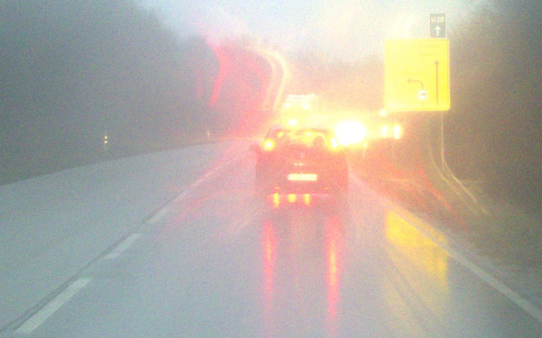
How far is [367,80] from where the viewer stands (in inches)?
2270

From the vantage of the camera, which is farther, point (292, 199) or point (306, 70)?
point (306, 70)

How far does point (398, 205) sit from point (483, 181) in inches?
122

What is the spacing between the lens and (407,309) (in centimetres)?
5757

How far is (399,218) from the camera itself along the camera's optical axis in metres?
57.7

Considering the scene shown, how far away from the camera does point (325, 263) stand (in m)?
28.2

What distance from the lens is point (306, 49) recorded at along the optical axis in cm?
5761

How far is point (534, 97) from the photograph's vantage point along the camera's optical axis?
5704cm

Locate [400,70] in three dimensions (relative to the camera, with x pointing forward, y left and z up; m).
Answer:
(57.50, -4.55, 3.44)

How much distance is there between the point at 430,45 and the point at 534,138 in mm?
4885

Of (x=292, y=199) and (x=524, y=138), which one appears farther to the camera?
(x=524, y=138)

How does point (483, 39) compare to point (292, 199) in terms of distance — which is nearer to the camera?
point (292, 199)

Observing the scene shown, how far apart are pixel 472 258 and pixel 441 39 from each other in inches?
305

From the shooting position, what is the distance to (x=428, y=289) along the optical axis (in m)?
57.6

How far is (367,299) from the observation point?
2268 inches

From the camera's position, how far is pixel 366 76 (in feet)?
189

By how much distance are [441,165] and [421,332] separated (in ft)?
19.2

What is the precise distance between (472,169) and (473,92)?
8.88 ft

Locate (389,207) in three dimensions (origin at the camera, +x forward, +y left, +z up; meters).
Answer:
(57.70, -4.20, -1.33)

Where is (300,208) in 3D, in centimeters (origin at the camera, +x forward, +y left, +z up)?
(2812, -50, -68)

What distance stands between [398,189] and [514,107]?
4962 millimetres
